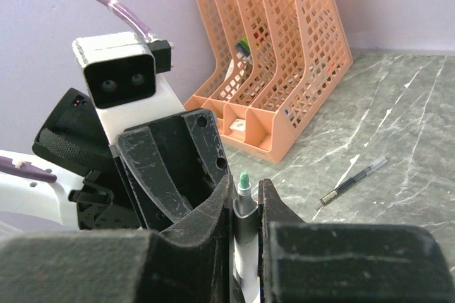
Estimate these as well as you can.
<question>If the gripper moves 300 mm in the direction it points, is it still short of the pen, or not?</question>
<answer>No</answer>
<question>Relative to where the hand is now, is the pen left or right?</question>
<answer>right</answer>
